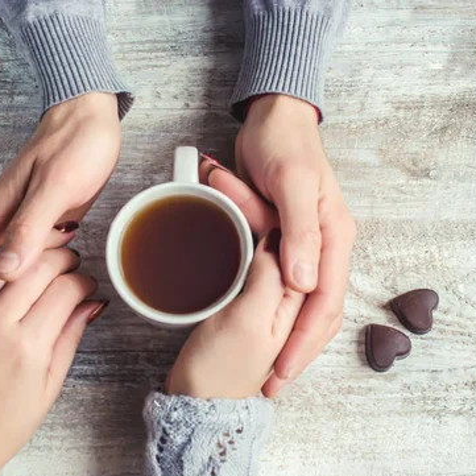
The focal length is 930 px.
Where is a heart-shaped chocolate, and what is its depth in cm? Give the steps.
Location: (416, 310)
Opposite edges: (389, 305), (433, 311)
Apparent size = √((433 − 389)² + (311 − 305)²) = 44 px
True size ≈ 2.7 cm
Depth = focal length × true size / apparent size = 930 × 2.7 / 44 = 57.1 cm
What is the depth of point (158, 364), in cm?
58.3
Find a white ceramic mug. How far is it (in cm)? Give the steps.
Location: (160, 193)
Opposite edges: (157, 325), (195, 148)
Apparent size = √((195 − 157)² + (325 − 148)²) = 181 px
True size ≈ 10.1 cm
Depth = focal length × true size / apparent size = 930 × 10.1 / 181 = 51.9 cm
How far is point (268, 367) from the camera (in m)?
0.536
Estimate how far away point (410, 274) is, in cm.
59.6
